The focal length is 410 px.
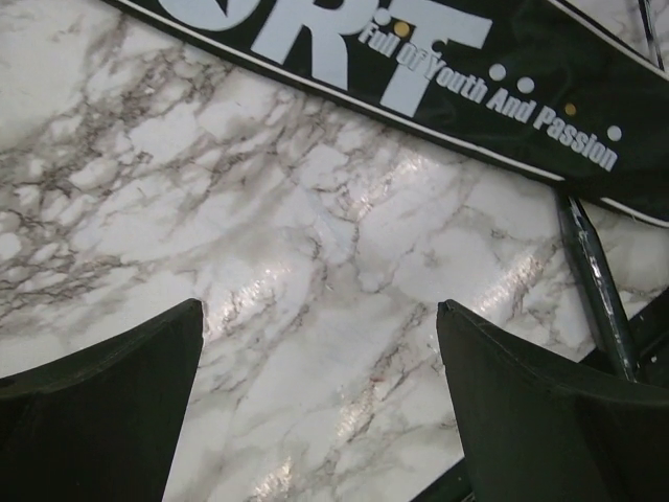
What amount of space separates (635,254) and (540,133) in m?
0.138

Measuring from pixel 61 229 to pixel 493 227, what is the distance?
14.06 inches

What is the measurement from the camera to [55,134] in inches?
13.30

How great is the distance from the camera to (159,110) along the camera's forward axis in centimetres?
34.2

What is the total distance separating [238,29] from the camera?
337 mm

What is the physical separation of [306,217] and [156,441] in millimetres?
244

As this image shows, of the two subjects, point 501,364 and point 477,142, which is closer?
point 501,364

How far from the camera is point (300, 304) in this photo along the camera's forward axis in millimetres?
332

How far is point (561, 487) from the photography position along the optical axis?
7.1cm

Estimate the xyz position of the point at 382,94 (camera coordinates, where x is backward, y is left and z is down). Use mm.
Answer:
(-330, -36, -130)

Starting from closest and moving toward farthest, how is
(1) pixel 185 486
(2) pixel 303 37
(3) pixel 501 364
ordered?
(3) pixel 501 364 → (1) pixel 185 486 → (2) pixel 303 37

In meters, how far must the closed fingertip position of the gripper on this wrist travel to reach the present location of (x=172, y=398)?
0.056

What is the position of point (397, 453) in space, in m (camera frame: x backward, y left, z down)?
(-0.324, -0.048, 0.157)

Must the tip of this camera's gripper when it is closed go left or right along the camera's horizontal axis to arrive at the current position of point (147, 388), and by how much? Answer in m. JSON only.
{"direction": "left", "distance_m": 0.043}

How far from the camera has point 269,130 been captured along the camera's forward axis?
0.344 metres

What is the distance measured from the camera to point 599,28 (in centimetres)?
32.0

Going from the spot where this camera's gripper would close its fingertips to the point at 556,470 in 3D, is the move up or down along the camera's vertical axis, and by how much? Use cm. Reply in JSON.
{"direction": "down", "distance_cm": 1.8}

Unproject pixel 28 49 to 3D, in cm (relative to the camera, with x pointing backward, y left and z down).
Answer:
(-34.4, 26.2, -17.5)

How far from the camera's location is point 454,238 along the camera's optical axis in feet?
1.116

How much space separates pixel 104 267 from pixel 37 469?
0.978 feet

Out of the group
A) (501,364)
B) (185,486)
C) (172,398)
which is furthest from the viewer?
(185,486)

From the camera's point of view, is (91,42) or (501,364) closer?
(501,364)

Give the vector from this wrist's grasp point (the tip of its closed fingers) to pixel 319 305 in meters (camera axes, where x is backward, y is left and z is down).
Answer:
(-0.183, 0.008, 0.022)

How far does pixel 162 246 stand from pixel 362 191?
0.170 m

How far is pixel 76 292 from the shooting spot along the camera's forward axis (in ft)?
1.073

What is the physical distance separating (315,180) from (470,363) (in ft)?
0.832
